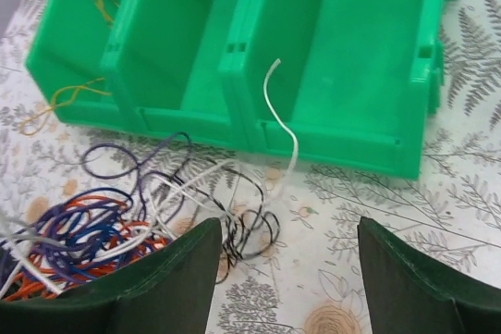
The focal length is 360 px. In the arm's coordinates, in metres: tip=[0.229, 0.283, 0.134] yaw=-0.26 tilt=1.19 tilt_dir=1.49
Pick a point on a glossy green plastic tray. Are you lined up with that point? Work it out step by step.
Glossy green plastic tray: pixel (350, 21)
Where the gripper would land, going straight down: (361, 252)
Offset right in the image ≈ 0.002 m
Offset up in the image ≈ 0.182 m
Image right, in the arm's axes = (cos(yaw), sin(yaw)) = (cos(-0.26), sin(-0.26)) = (0.966, -0.257)
Image up, in the arm's axes = (-sin(yaw), cos(yaw)) = (0.257, 0.966)
Move = offset right × image right + offset up × image up = 0.002 × (0.966, -0.257) + 0.182 × (0.257, 0.966) = (0.049, 0.175) m
New position = tip + move = (0.229, 0.283) + (0.049, 0.175) = (0.278, 0.458) m
Distance to move = √(0.049² + 0.175²) = 0.182 m
Lined up (within 0.02 m)? 0.182 ≥ 0.02, so no
